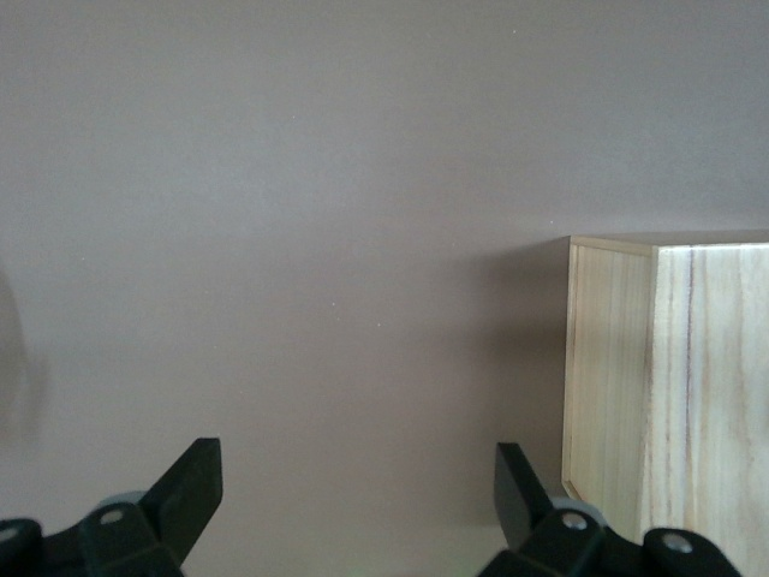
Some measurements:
gripper advance needed to reach the block: 0.241 m
the block L/R of the fingertips: Right
